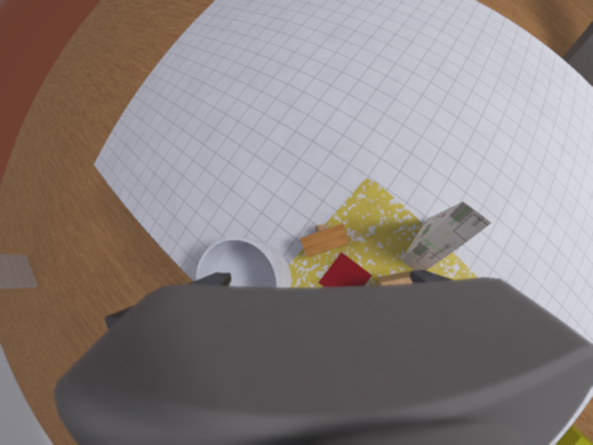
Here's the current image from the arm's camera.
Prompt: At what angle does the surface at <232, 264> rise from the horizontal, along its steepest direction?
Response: 0 deg

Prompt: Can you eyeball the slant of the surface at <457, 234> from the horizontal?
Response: 64 deg

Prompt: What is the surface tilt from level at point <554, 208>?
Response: 0 deg

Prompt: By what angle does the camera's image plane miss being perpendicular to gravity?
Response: 15 deg

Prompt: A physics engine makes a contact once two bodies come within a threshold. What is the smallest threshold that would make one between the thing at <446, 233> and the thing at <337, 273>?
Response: 5 cm

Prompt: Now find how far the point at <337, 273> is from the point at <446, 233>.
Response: 19 cm

